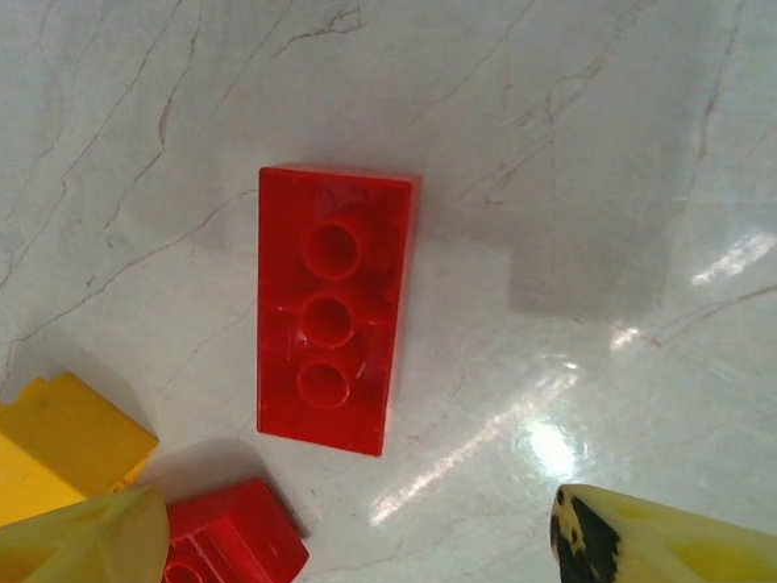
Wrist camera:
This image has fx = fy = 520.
Operator: in this photo, which way does the yellow lego seen at (58,448) have to slide to end up at the red lego seen at (333,227): right or left?
Robot: Right.
Operator: Which way does the yellow lego seen at (58,448) have to go in the picture to reach the red lego seen at (333,227)? Up or down?
Robot: Up.
Operator: Moving 100mm along the pointing direction, do the gripper's fingertips undershoot the yellow lego seen at (58,448)?
Robot: Nope.
Operator: Would the gripper's fingertips stop short of the red lego seen at (333,227) on a forward move of 70mm?
Robot: Nope.
